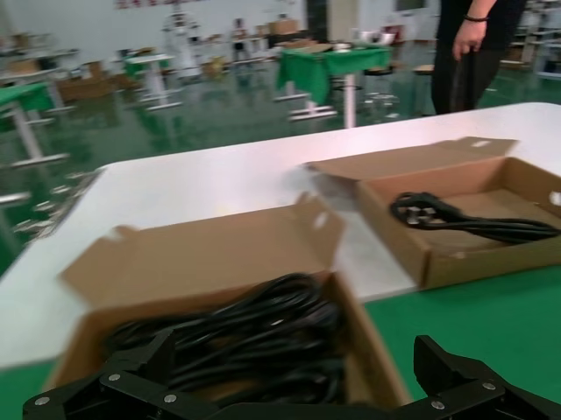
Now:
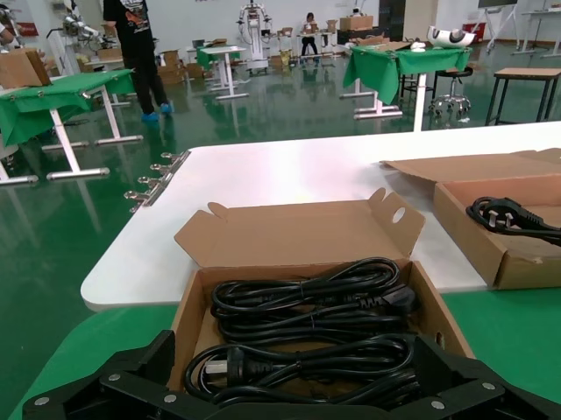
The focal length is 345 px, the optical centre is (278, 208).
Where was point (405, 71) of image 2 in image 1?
[333, 72]
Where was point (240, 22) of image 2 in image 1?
[167, 30]
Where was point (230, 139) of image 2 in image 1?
[166, 150]
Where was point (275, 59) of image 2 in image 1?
[207, 66]
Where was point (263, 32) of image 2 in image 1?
[192, 40]
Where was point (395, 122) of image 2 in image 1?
[329, 122]
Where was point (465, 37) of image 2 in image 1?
[384, 37]
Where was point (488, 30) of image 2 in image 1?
[405, 31]
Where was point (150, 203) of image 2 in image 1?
[50, 233]
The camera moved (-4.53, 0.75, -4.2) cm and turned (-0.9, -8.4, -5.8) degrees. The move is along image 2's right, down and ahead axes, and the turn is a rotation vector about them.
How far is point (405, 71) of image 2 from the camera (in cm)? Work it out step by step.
In image 1: (333, 72)
Lens distortion: small
With the camera's turn undone = (333, 72) rotated by (0.9, 8.4, 5.8) degrees = (402, 70)
Disparity in x = 402 - 405 = -3 px, too small to triangulate
Depth by eye: about 245.6 cm
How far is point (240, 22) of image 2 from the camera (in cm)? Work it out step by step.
In image 1: (167, 30)
Lens distortion: small
With the camera's turn undone = (167, 30) rotated by (0.9, 8.4, 5.8) degrees = (238, 21)
Disparity in x = 238 - 240 = -2 px, too small to triangulate
Depth by eye: about 570.7 cm
